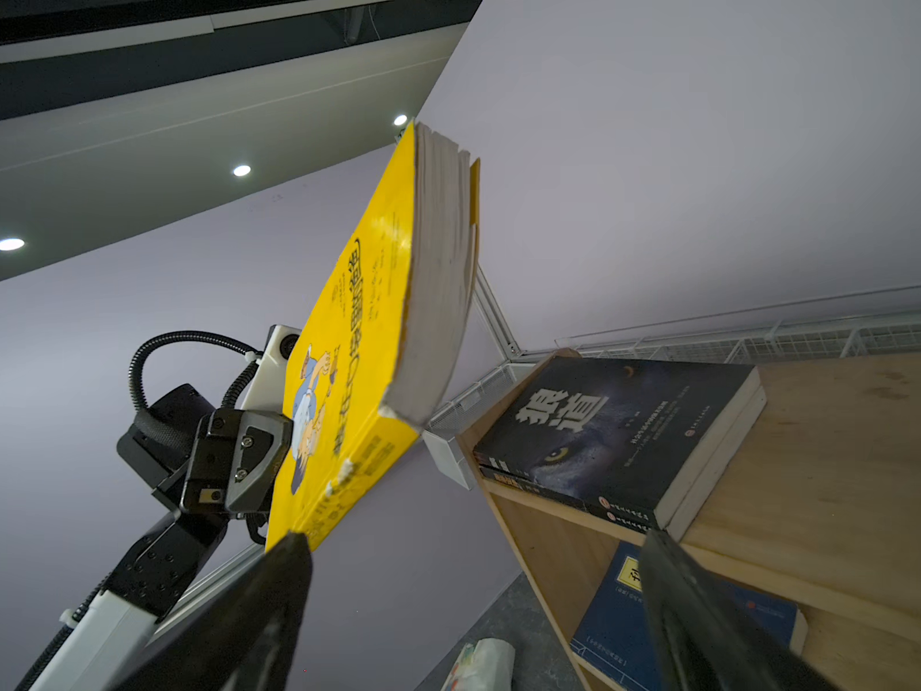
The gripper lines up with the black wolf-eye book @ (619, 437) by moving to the right.
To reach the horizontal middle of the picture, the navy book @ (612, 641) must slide left.
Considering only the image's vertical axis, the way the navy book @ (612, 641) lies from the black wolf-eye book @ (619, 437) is down.
